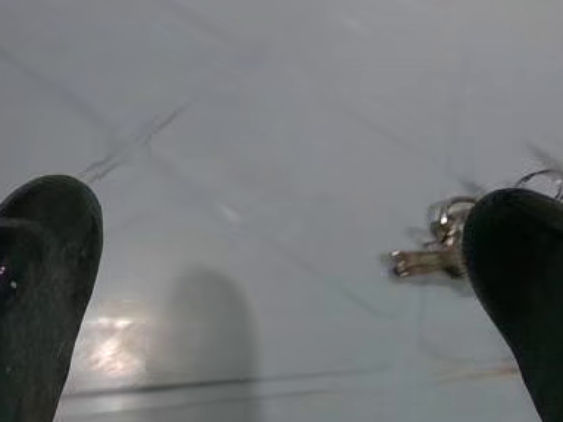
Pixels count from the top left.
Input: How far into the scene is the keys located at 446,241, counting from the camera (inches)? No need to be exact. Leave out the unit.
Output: 9
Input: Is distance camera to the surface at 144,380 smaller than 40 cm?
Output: yes
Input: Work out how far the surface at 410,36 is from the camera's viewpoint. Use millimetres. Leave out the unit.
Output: 409
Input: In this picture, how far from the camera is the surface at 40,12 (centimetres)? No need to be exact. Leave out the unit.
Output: 26
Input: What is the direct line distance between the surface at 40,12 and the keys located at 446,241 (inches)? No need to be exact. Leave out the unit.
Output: 8
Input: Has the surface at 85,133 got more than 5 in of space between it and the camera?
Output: yes
